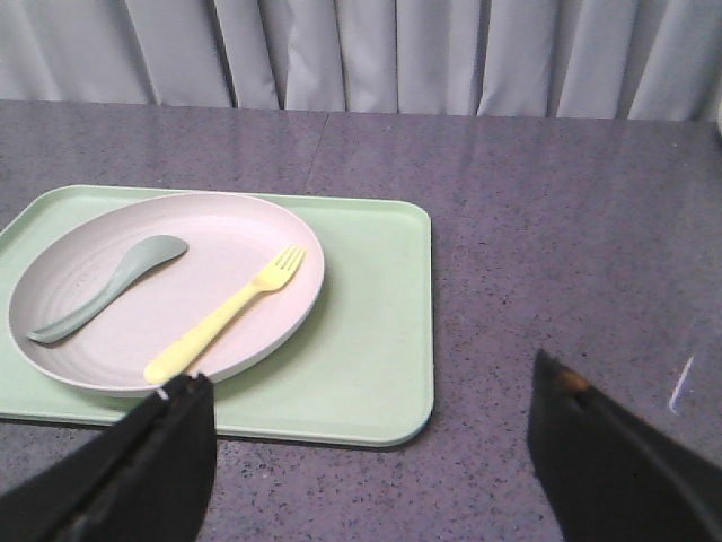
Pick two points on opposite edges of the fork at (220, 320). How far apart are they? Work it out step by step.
Physical size ≈ 15.8 cm
Endpoints: (148, 381), (304, 250)
Size in pixels = √((304 - 148)² + (381 - 250)²) = 204 px
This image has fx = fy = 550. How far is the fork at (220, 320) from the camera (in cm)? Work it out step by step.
Depth = focal length · physical size / size in pixels = 550 · 15.8 / 204 = 42.6 cm
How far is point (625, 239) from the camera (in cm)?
50.2
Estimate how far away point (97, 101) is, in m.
0.771
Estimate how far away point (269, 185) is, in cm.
58.8
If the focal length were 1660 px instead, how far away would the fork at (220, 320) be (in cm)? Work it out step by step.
Depth = focal length · physical size / size in pixels = 1660 · 15.8 / 204 = 128.6 cm
